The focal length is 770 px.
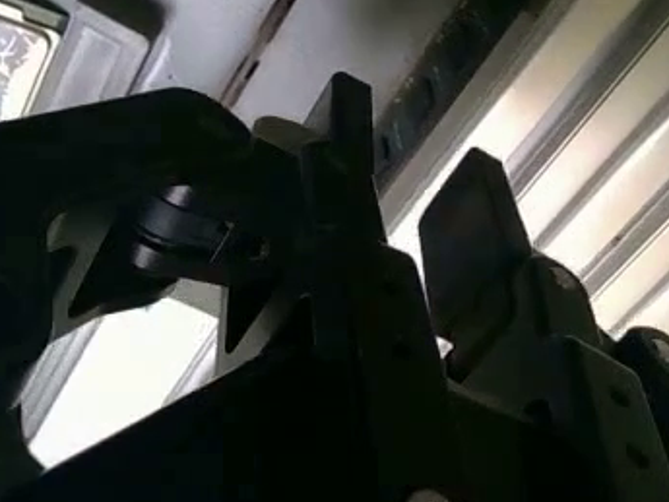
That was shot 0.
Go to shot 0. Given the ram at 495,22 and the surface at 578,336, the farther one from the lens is the ram at 495,22.
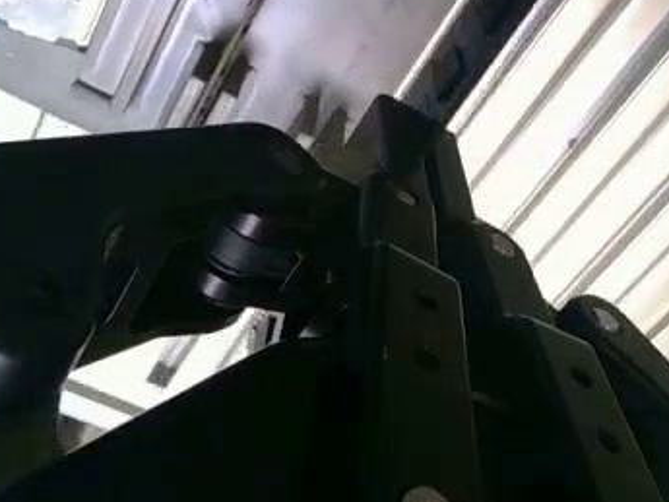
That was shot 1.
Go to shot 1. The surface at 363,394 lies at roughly 3 inches from the camera.
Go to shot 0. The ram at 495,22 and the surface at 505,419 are 4 inches apart.
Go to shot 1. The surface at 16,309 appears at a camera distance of 3 inches.
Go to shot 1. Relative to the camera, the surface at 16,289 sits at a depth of 3 inches.
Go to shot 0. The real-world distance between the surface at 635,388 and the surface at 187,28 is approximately 5 inches.
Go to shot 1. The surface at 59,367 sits 3 inches from the camera.
